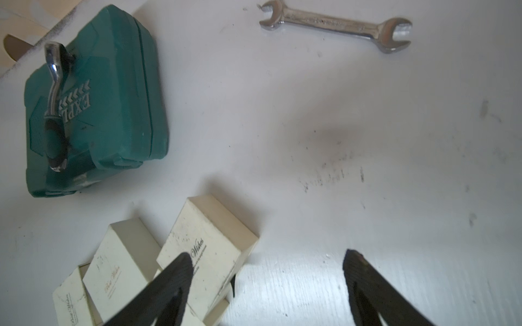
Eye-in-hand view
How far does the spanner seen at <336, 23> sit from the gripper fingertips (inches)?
8.1 in
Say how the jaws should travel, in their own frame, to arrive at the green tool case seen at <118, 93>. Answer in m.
0.168 m left, then 0.059 m up, then 0.157 m forward
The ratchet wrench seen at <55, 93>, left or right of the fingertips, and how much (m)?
0.261 m left
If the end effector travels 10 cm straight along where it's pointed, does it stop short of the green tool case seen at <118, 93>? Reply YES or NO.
YES
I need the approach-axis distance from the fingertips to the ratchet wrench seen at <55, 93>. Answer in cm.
17.4 cm
